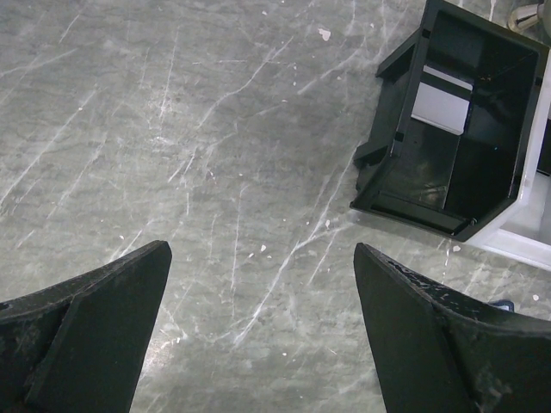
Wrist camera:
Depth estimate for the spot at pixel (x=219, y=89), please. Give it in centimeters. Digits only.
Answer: 31.6
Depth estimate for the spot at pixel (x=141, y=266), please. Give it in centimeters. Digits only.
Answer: 11.8
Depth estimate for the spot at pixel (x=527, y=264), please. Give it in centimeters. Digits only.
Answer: 36.7
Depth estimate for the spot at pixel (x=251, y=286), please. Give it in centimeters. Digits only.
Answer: 31.4
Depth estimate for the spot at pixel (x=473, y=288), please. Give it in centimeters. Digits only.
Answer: 35.4
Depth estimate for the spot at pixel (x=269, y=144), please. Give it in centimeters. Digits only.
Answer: 32.2
